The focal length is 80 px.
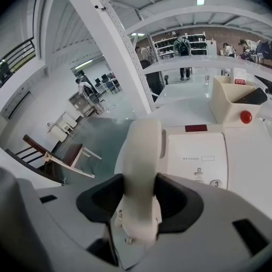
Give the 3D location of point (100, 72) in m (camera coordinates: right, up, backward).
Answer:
(-2.420, 4.216, -4.263)

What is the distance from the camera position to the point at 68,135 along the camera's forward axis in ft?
9.745

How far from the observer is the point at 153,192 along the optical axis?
85 millimetres

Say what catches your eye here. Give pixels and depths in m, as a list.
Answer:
- handset (141,154): 0.094 m

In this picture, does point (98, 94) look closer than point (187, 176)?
No

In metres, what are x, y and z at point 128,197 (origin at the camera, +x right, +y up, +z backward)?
(-0.010, -0.079, -0.088)

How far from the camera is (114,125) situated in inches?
72.91

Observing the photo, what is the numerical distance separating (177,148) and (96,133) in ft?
6.921

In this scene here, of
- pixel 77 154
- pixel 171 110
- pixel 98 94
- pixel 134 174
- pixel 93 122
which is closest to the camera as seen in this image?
pixel 134 174

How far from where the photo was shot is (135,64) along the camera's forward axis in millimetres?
639

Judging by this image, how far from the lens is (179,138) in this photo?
0.131m

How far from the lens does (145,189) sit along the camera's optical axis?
0.278 ft

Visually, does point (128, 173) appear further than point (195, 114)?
No

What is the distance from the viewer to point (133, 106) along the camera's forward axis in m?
1.027

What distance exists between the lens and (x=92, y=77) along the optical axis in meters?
4.284

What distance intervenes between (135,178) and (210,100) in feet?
1.143

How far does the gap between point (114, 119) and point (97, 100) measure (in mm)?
1843

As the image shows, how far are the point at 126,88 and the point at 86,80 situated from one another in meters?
4.356
